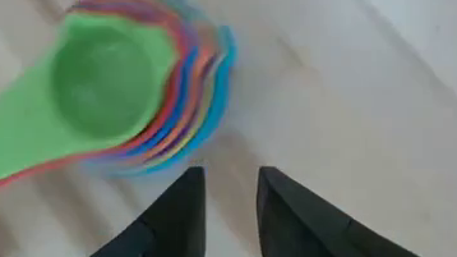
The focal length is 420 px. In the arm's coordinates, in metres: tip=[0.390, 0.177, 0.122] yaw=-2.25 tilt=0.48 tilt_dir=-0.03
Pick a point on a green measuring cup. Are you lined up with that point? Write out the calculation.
Green measuring cup: at (78, 105)
Spot straight below the gripper: (279, 153)
Gap right in the picture ~ -0.079 m
Gap up in the picture ~ 0.024 m
Picture right, in the arm's axes = (cos(yaw), sin(yaw)) = (cos(-2.25), sin(-2.25)) = (-0.628, -0.778)
Picture up, in the arm's axes = (-sin(yaw), cos(yaw)) = (0.778, -0.628)
Move = gap right * picture right + gap up * picture up = -0.079 * (-0.628, -0.778) + 0.024 * (0.778, -0.628) = (0.068, 0.046) m
Target = tip + move = (0.390, 0.177) + (0.068, 0.046) = (0.458, 0.223) m
Length of the move = sqrt(0.068**2 + 0.046**2) = 0.082 m
Lined up (within 0.02 m)? 0.082 >= 0.02, so no
